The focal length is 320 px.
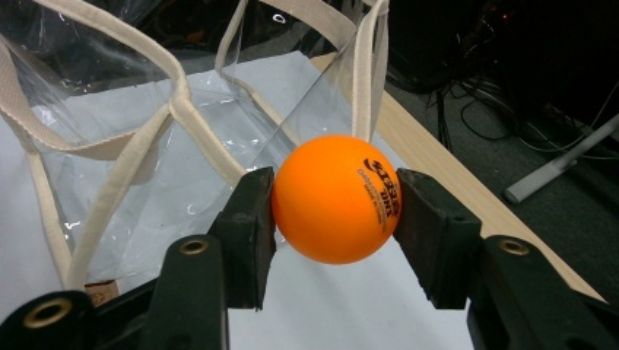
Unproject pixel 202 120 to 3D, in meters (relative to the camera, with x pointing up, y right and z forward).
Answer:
(0.022, -0.043, 0.127)

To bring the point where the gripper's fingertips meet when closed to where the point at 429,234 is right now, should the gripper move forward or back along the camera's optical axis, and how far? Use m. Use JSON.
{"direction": "back", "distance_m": 0.040}

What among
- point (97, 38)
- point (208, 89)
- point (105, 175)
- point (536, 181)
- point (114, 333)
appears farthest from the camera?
point (536, 181)

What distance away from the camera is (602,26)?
41.29 inches

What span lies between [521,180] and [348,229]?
1.484m

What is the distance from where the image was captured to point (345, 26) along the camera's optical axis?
0.270 meters

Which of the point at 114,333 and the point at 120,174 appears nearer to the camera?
the point at 114,333

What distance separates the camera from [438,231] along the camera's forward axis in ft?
0.224

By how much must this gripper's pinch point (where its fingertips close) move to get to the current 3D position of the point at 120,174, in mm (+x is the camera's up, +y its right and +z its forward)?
(7, -98, 37)

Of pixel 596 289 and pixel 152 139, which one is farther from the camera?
pixel 596 289

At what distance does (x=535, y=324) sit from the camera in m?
0.046

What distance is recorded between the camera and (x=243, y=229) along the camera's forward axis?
6.6cm

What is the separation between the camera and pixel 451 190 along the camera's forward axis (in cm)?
40.6

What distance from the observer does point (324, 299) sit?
0.277m

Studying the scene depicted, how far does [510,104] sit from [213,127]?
164.4cm

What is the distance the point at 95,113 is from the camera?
353mm

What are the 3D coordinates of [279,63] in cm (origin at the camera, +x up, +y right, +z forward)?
(16.5, -4.4, 47.2)

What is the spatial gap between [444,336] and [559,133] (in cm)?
171.4

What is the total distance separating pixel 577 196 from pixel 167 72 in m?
1.675

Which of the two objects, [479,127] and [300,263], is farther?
[479,127]

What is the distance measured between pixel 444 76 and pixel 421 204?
1.664 metres

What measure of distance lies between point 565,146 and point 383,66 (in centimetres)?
167.2

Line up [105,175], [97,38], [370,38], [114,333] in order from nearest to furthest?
1. [114,333]
2. [370,38]
3. [97,38]
4. [105,175]

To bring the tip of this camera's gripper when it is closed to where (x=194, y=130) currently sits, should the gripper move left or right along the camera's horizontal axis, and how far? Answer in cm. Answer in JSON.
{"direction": "left", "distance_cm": 5.5}

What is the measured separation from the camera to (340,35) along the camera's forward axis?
276 mm

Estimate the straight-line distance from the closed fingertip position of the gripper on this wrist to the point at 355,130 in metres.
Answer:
0.062

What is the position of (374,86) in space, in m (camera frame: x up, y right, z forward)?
(0.060, 0.045, 0.217)
